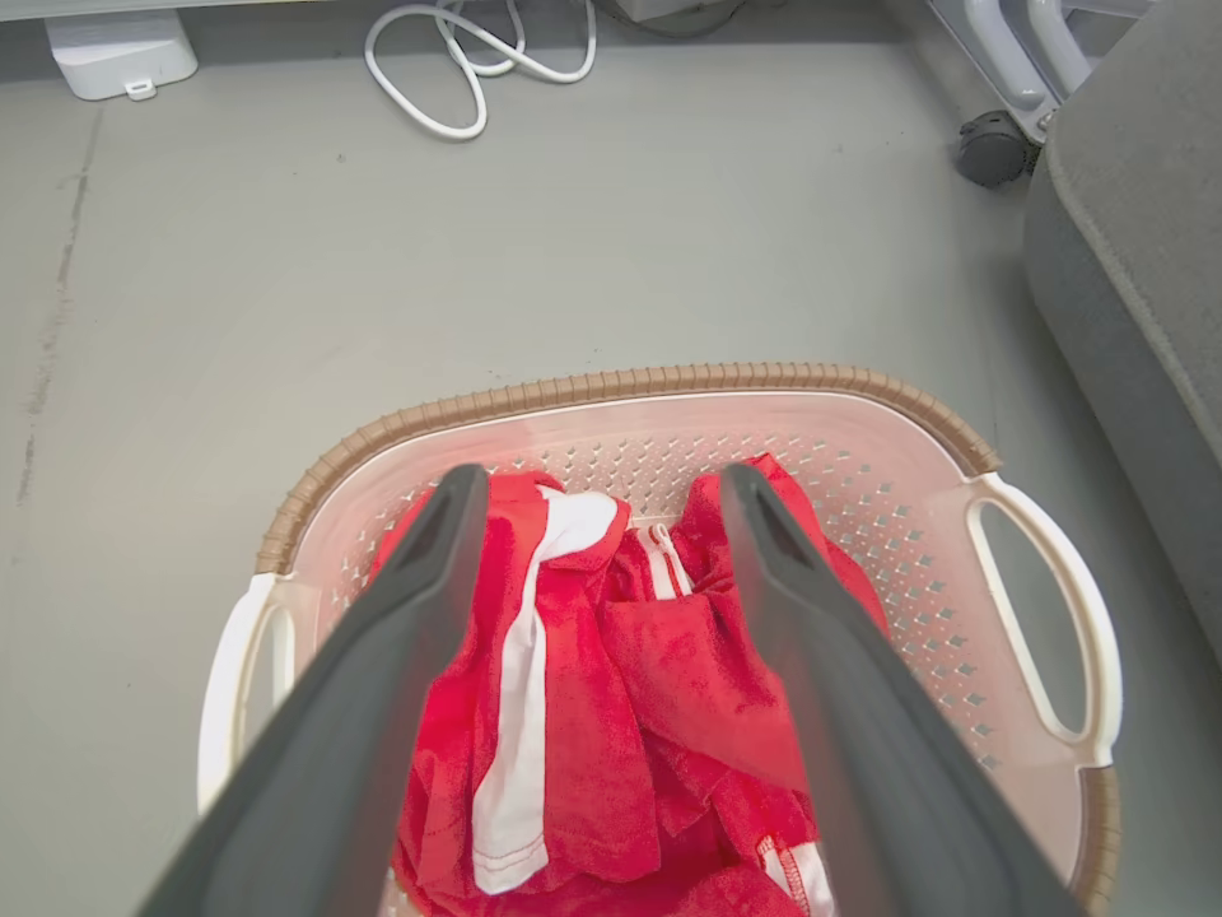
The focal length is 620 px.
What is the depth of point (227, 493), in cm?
35.8
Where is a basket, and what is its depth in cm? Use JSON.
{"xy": [628, 381], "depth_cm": 25.0}
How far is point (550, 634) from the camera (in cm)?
25.3
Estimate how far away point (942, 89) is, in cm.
61.7
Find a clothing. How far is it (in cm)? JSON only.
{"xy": [689, 648], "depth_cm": 24.5}
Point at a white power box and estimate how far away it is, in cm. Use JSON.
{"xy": [116, 50], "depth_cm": 43.6}
